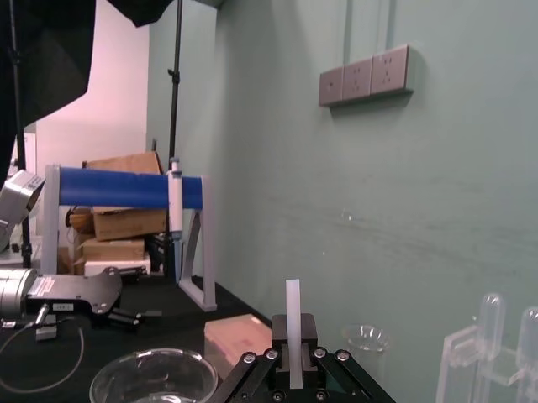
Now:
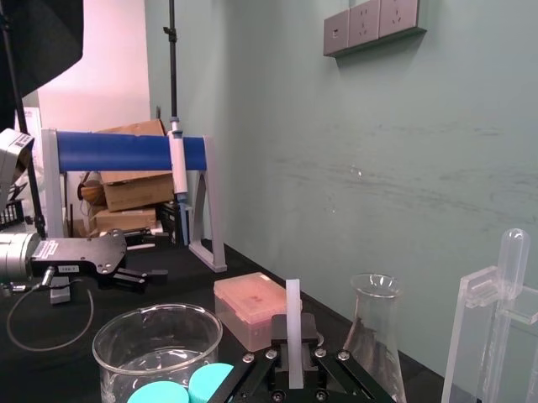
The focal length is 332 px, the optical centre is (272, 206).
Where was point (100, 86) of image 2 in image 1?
[99, 116]
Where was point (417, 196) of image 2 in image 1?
[404, 244]
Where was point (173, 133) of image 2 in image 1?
[173, 172]
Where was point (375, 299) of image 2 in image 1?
[364, 351]
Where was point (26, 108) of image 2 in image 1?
[25, 135]
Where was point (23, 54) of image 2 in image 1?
[30, 87]
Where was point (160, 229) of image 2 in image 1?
[147, 261]
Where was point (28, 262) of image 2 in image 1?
[23, 299]
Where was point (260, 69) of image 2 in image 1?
[257, 112]
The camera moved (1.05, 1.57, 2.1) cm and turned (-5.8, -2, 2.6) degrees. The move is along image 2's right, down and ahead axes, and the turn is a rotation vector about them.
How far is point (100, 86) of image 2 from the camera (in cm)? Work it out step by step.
Same point in image 1: (99, 116)
Lens distortion: small
Corrected for the turn = (99, 116) rotated by (5.8, 2, -2.6) degrees = (104, 89)
Shift in x = 104 - 100 = 4 px, too small to triangulate
Estimated depth: about 229.9 cm
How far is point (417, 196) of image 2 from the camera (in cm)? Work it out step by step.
Same point in image 1: (404, 244)
Lens distortion: small
Corrected for the turn = (404, 244) rotated by (5.8, 2, -2.6) degrees = (418, 204)
Shift in y = 204 - 196 = 8 px, too small to triangulate
Estimated depth: about 69.1 cm
